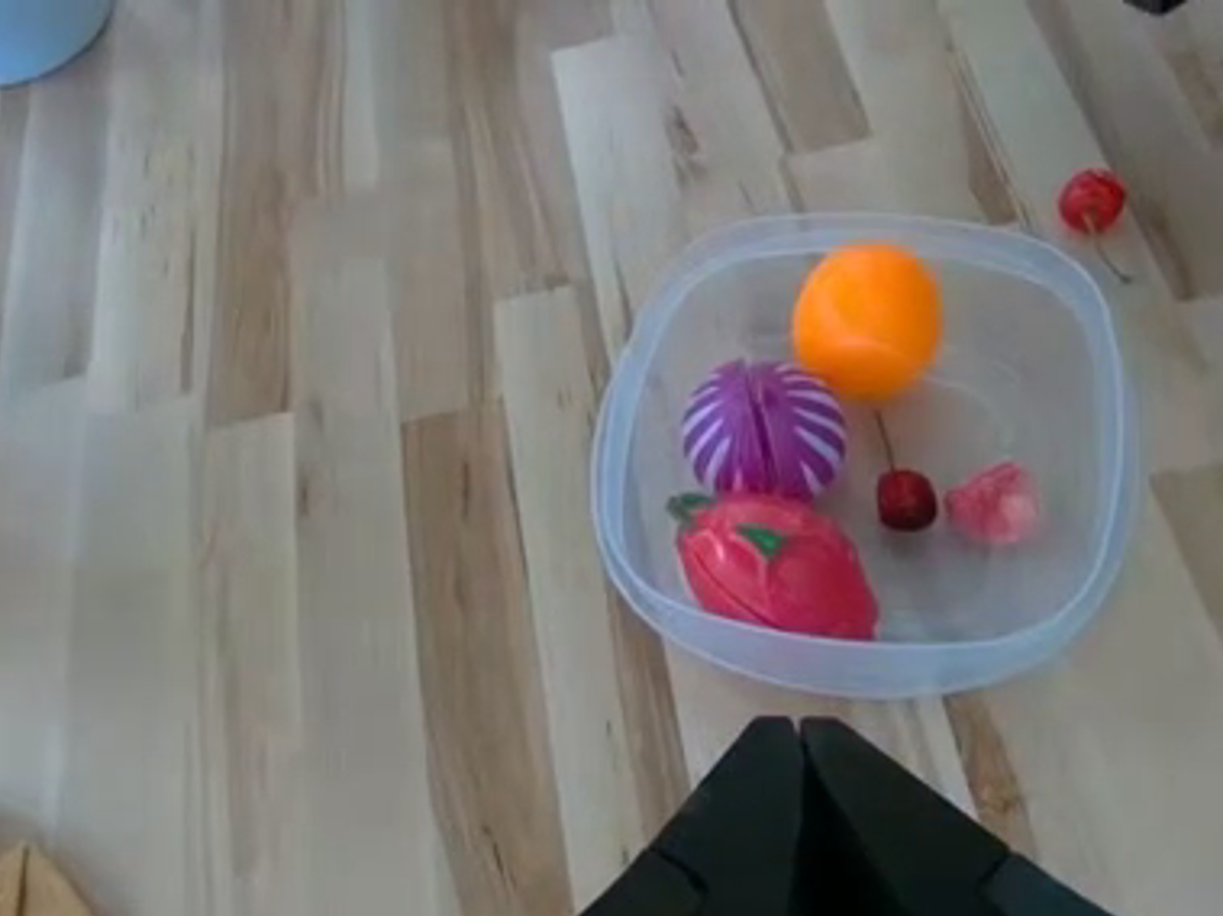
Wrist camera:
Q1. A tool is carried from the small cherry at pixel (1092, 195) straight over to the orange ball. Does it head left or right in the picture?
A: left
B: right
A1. A

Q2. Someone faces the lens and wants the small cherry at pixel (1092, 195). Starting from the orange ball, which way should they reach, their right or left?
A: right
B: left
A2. B

